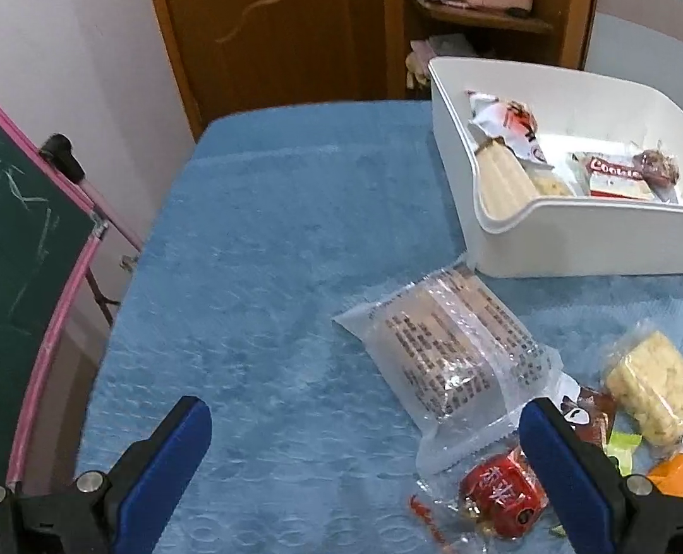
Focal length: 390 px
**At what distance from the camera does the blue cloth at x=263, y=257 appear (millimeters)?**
307 mm from the camera.

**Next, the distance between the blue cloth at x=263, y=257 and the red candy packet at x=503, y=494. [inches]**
Straight line: 9 in.

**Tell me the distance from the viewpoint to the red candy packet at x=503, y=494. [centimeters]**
Approximately 16 cm.

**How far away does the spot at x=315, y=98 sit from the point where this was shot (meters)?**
1.45 m from the camera.

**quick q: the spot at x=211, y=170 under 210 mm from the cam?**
No.

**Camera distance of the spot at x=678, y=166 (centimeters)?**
Roughly 31 cm.

